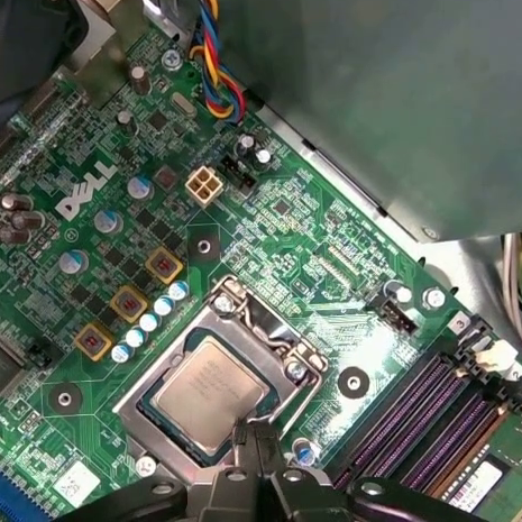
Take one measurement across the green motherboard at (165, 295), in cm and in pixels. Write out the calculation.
Actual span ≈ 16.0 cm
Edges: (4, 474), (295, 153)
Apparent span = sqrt((295 - 4)^2 + (474 - 153)^2) = 433 px
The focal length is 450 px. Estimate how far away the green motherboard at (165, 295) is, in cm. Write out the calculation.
Distance = focal length * actual span / apparent span = 450 * 16.0 / 433 = 16.6 cm
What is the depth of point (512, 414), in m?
0.154
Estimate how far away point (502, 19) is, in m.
0.075
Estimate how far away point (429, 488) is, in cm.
15.8
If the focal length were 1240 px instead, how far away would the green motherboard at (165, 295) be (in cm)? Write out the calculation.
Distance = focal length * actual span / apparent span = 1240 * 16.0 / 433 = 45.8 cm
